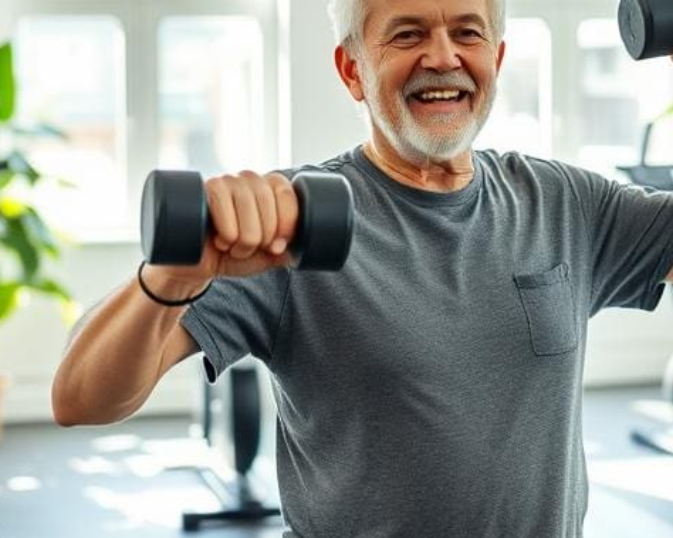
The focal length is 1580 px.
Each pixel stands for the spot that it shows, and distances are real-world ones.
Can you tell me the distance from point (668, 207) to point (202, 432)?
4.89 m

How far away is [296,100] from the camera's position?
7302mm

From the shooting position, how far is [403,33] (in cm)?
156

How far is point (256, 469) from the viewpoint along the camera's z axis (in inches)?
230

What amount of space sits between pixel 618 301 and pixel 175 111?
599 centimetres

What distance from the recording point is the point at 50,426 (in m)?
7.22

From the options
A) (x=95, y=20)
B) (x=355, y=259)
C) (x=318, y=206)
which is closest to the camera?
(x=318, y=206)

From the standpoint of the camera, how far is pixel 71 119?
7463 mm

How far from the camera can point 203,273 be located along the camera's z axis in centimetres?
122

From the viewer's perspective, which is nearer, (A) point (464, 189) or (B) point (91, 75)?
(A) point (464, 189)

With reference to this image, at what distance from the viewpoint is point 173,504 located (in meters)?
5.56

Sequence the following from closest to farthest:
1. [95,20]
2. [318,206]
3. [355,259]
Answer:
[318,206]
[355,259]
[95,20]

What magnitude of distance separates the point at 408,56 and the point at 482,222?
0.59 ft

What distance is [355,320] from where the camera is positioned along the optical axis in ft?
4.76

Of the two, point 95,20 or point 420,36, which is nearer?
point 420,36

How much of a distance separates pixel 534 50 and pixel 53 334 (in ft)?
8.89

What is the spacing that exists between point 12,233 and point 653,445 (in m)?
2.70

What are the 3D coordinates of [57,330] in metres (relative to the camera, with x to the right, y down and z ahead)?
(-1.26, 0.28, 7.30)

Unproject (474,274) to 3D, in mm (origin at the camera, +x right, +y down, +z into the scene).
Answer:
(131, 5, 1502)

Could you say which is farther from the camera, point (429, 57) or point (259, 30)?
point (259, 30)

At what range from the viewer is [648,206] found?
1.69 meters

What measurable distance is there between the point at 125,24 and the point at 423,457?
6180 mm

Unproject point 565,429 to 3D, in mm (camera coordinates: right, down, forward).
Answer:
(222, 156, 1529)
